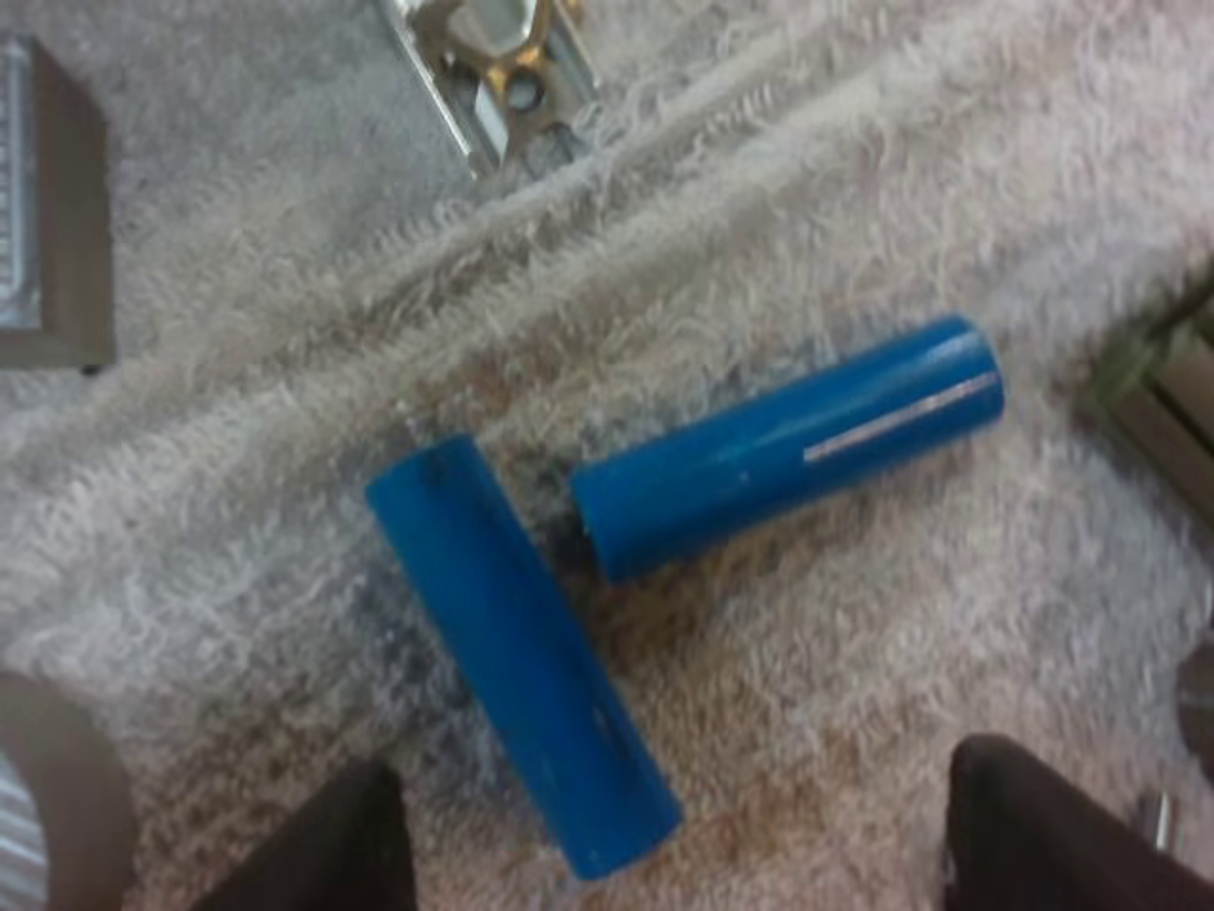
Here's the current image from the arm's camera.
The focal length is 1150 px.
### If the photo were cut vertically halfway between the grey block at [57, 251] and the blue cylinder at [772, 454], would the blue cylinder at [772, 454] be on the right or left piece?
Right.

### Laying a cloth over one half of the frame, right or left, which half leaves the grey block at [57, 251] covered?
Left.

### If detections are sorted by top-left-origin y in ascending order, which comes first, the grey block at [57, 251] or the blue cylinder at [772, 454]?
The grey block.

